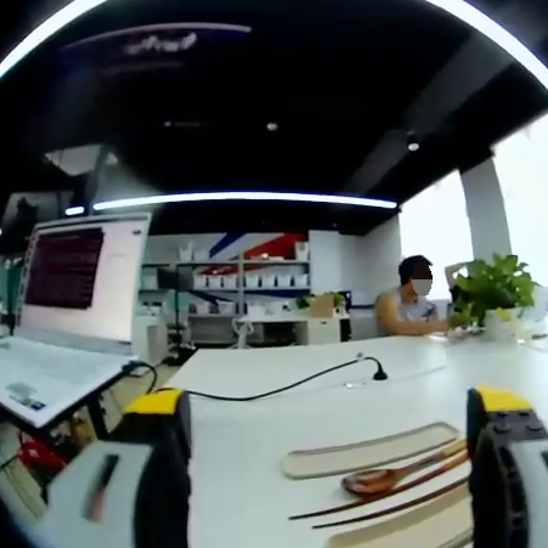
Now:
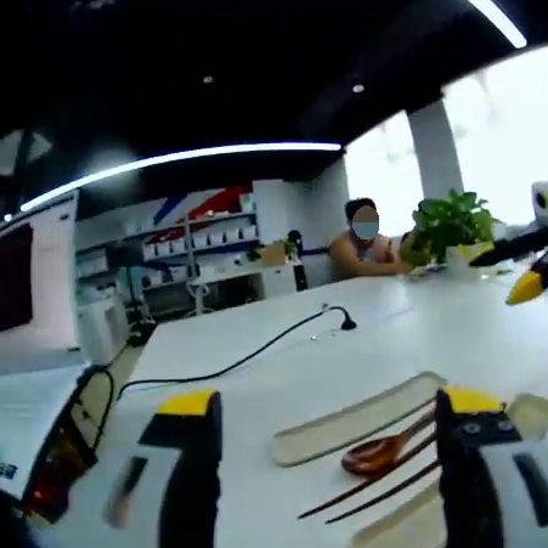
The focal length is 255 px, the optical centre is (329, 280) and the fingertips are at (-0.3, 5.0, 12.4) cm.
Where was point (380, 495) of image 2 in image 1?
[370, 513]
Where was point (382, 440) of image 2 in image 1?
[384, 470]
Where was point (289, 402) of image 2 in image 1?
[310, 430]
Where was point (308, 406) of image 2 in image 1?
[326, 435]
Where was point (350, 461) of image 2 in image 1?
[349, 481]
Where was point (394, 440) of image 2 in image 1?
[395, 471]
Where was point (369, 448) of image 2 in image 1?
[369, 474]
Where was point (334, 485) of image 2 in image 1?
[332, 499]
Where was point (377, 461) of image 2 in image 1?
[374, 485]
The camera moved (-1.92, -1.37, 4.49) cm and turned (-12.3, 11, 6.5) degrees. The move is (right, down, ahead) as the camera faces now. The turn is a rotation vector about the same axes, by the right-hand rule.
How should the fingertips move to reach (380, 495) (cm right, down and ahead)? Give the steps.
Same point in image 1: (370, 513)
Lens distortion: too large to triangulate
Depth ≈ 15.8 cm
Right of the camera ≈ 4.5 cm
Down from the camera ≈ 18.5 cm
From the fingertips = (right, down, depth) − fingertips = (4.5, 18.5, 15.8) − (-0.3, 5.0, 12.4) = (4.8, 13.5, 3.4) cm
Is that point where the fingertips would close? no
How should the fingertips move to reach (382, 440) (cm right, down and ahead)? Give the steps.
Same point in image 1: (384, 470)
Lens distortion: too large to triangulate
Depth ≈ 21.9 cm
Right of the camera ≈ 5.4 cm
Down from the camera ≈ 16.3 cm
From the fingertips = (right, down, depth) − fingertips = (5.4, 16.3, 21.9) − (-0.3, 5.0, 12.4) = (5.7, 11.3, 9.5) cm
Is that point where the fingertips would close? no
